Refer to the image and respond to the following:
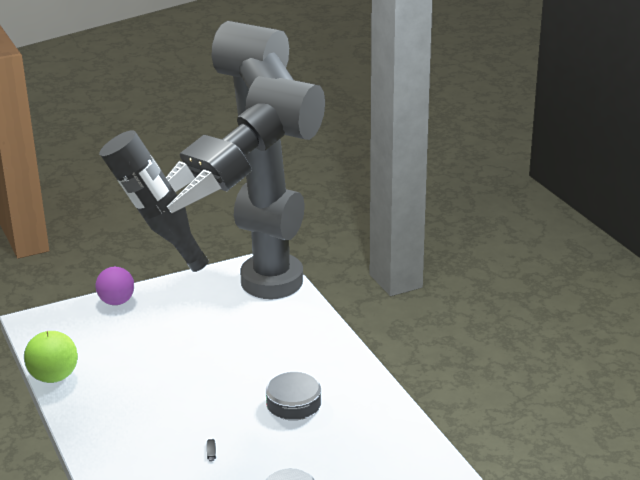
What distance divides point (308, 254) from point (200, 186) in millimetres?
1880

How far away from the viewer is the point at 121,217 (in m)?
3.895

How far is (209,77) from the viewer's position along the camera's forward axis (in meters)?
4.839

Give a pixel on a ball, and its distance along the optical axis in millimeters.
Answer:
(115,286), 2143 millimeters

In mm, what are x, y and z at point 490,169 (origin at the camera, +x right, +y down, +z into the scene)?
(560, -232, 4142)

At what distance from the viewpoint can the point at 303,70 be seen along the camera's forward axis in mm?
4887

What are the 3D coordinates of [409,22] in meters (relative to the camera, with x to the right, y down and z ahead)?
(0.220, -0.534, 3.099)

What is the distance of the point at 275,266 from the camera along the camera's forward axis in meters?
2.185

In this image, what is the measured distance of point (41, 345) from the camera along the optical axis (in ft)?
6.412

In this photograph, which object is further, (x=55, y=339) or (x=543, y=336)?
(x=543, y=336)

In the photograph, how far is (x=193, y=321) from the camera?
7.016 feet

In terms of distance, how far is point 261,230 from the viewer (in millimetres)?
2142

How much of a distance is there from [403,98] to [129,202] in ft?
3.784

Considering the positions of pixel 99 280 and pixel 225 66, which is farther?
pixel 99 280

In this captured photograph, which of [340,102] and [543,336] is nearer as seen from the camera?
[543,336]

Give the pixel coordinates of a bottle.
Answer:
[151,194]

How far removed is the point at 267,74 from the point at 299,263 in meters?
0.432

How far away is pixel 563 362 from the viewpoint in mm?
3210

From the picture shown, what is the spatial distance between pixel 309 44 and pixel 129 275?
308.8cm
